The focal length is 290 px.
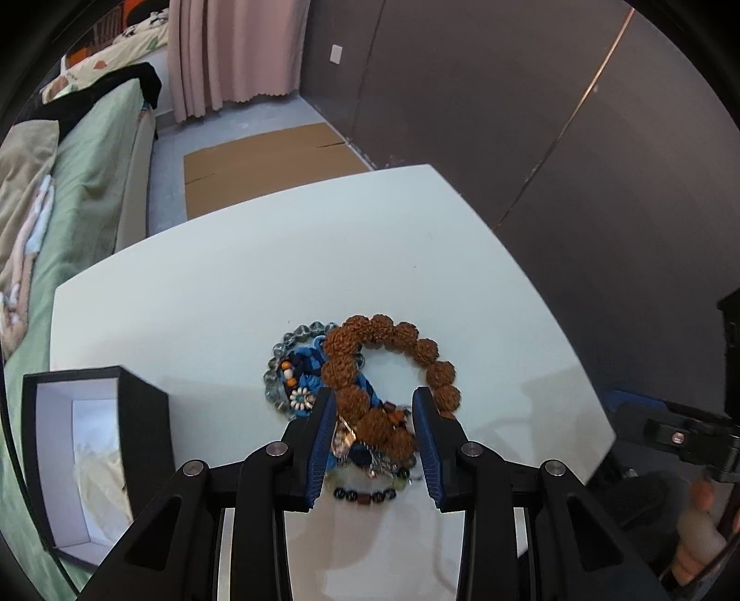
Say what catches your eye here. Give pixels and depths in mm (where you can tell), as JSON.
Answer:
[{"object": "bed", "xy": [93, 176]}, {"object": "open black box", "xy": [144, 416], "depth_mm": 108}, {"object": "white table", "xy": [324, 259], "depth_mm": 214}]

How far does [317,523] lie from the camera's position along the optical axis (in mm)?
134

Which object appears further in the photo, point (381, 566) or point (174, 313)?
point (174, 313)

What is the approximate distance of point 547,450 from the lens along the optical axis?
174mm

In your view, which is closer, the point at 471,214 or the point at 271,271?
the point at 271,271

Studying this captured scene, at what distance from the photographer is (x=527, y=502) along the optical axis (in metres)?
0.059

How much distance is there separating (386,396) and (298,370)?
58 millimetres

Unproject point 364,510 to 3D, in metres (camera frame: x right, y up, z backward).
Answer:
(-0.005, -0.112, -0.143)

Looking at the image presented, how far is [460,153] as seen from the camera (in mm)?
621

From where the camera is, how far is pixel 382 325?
179mm

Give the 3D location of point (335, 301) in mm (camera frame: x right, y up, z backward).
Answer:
(-26, 14, -200)

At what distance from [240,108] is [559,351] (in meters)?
1.724

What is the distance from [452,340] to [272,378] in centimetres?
12.7

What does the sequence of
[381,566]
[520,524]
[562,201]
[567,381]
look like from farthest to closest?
[562,201] → [567,381] → [520,524] → [381,566]

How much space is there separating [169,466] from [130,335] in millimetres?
102

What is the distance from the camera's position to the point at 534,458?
17.1 centimetres

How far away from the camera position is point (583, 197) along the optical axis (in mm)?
399

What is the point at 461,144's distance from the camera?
1.980ft
